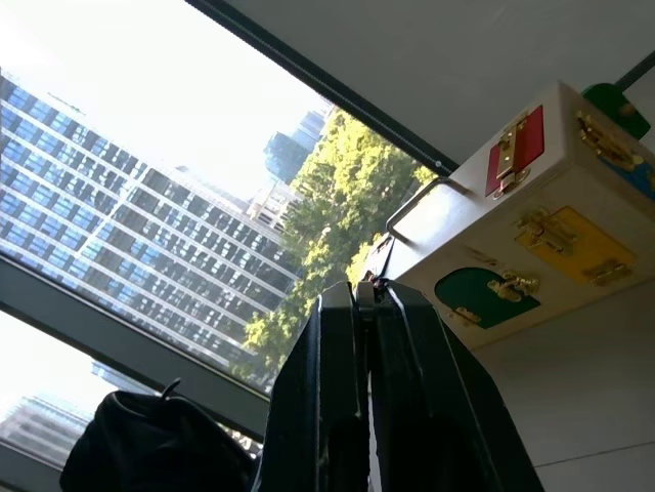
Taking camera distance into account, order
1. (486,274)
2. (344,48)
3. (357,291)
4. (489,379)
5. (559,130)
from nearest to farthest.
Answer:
(489,379) → (357,291) → (559,130) → (486,274) → (344,48)

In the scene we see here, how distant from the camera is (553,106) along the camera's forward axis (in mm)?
283

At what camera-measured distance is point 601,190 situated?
251mm

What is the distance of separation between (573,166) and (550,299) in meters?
0.137

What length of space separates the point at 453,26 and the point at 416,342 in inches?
22.07

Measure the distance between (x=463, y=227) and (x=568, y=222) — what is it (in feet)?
0.234

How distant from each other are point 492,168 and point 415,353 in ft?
0.952

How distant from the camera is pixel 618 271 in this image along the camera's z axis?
29.5 cm

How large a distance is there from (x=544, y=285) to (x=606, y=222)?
0.079 metres

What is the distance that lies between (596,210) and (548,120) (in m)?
0.069

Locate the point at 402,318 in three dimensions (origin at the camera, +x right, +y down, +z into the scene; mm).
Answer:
(15, 13, 77)

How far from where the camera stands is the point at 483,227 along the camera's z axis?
0.307 meters

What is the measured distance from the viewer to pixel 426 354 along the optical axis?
0.068 meters

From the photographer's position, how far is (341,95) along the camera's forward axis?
654 mm

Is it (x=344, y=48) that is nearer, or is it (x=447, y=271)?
(x=447, y=271)

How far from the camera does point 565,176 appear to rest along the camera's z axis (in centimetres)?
25.3

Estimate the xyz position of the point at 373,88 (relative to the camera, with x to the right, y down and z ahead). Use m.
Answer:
(0.082, -0.251, 0.630)

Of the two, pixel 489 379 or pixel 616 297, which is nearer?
pixel 489 379

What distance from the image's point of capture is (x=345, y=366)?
66 mm

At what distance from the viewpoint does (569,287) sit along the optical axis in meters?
0.323

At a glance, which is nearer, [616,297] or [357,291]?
[357,291]

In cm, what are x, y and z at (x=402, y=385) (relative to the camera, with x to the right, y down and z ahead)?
(1.3, 2.2, 6.6)

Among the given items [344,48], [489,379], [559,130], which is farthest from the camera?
[344,48]
